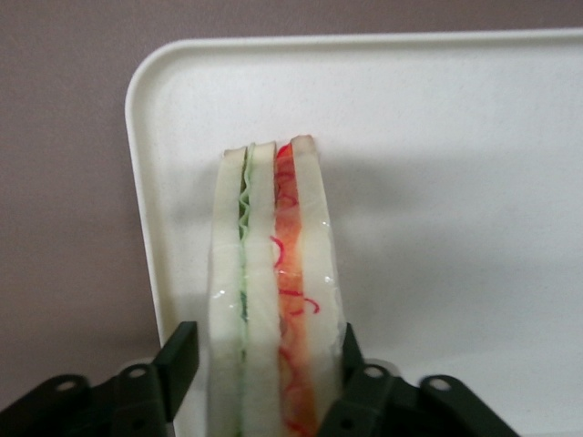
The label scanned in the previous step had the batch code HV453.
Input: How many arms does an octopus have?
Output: An octopus has eight arms.
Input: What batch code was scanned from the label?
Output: The batch code was HV453.
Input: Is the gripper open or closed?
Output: Open, around the sandwich
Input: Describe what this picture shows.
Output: A wrapped sandwich with green and orange-red fillings sits on a white tray between two black gripper fingers.
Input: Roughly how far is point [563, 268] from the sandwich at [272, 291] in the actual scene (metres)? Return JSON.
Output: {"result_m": 0.187}
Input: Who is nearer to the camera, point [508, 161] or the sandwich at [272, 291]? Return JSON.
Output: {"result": "sandwich at [272, 291]"}
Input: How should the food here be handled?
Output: Gently, without squashing it
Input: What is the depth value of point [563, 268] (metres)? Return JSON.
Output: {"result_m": 0.211}
